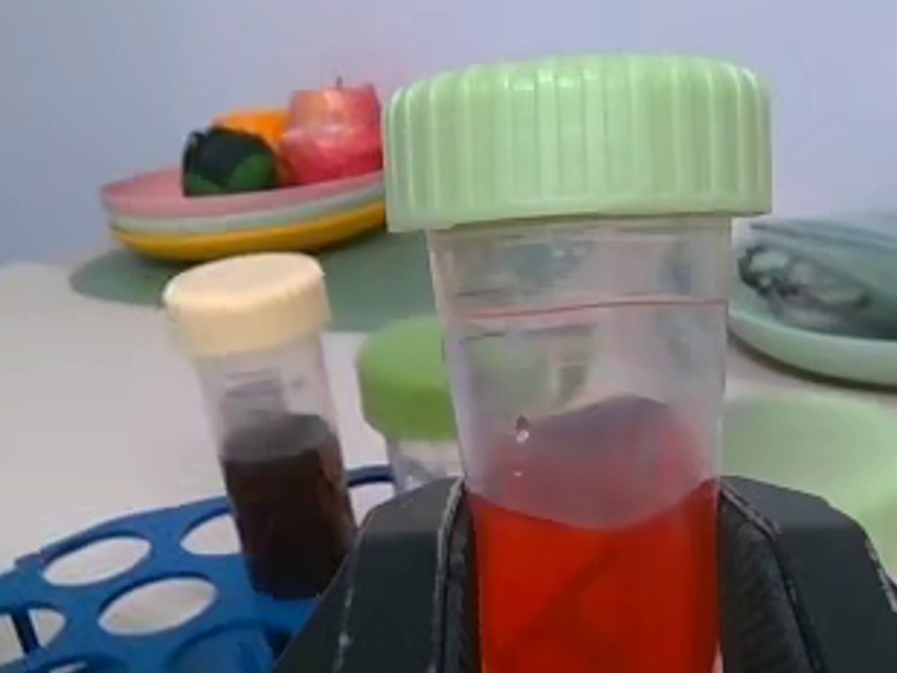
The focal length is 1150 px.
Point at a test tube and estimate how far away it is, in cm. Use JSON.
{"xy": [579, 187], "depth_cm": 8.7}
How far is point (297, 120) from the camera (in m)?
0.74
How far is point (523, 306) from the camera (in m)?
0.09
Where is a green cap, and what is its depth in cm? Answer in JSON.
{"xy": [605, 131], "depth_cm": 8.7}
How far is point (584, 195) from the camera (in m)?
0.09
